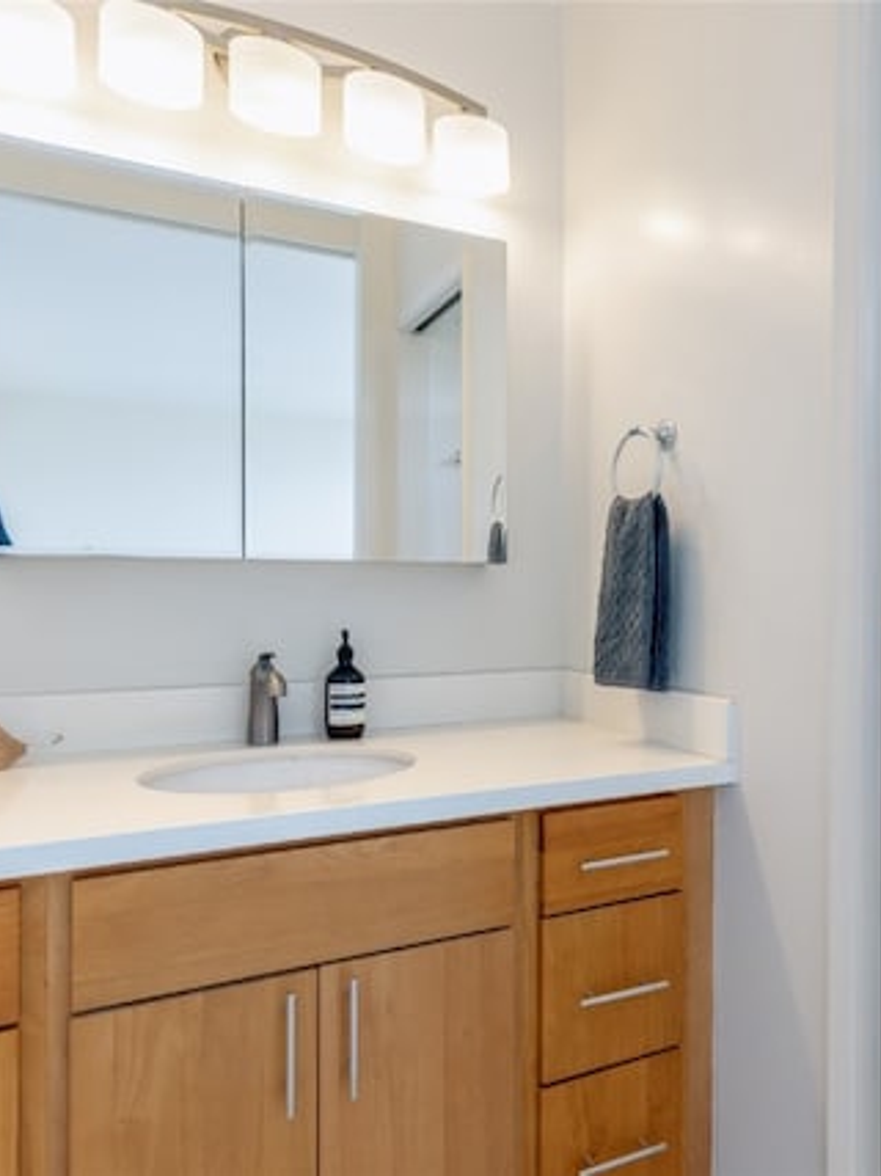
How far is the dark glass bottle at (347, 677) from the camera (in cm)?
168.2
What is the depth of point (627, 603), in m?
1.594
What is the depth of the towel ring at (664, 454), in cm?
168.7
